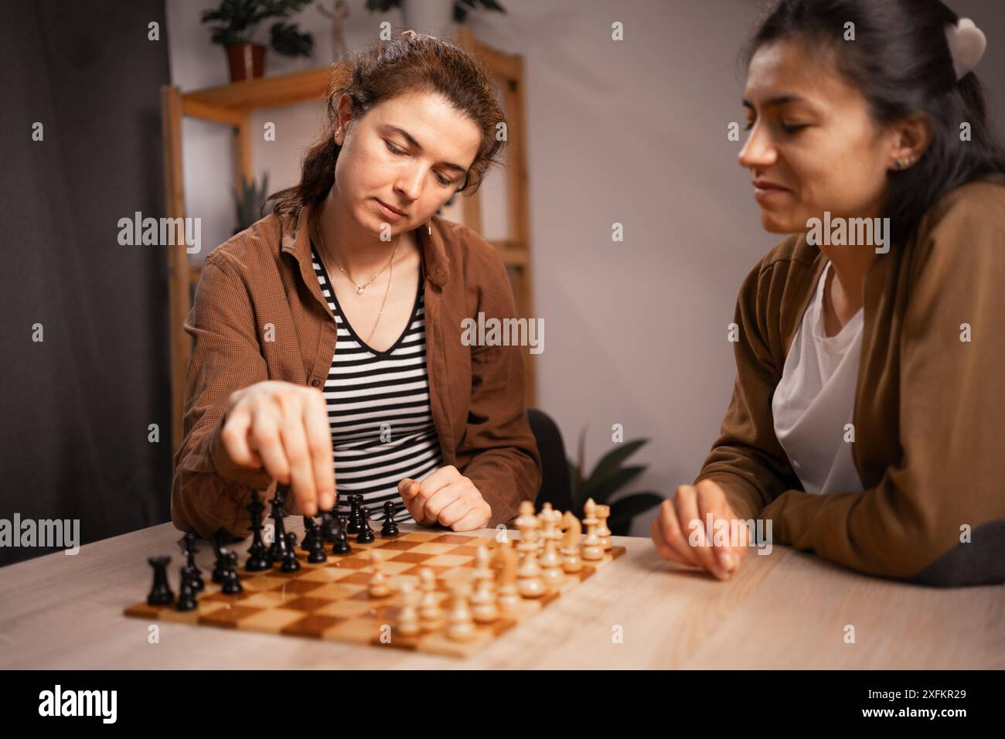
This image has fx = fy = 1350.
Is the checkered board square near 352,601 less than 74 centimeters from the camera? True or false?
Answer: False.
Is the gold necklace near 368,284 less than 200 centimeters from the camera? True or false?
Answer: True.
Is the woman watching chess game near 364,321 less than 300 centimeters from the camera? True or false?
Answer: True.
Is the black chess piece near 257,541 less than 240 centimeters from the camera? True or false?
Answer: True.
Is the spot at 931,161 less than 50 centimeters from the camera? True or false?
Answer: False.
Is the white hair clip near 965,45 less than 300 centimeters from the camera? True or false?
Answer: True.
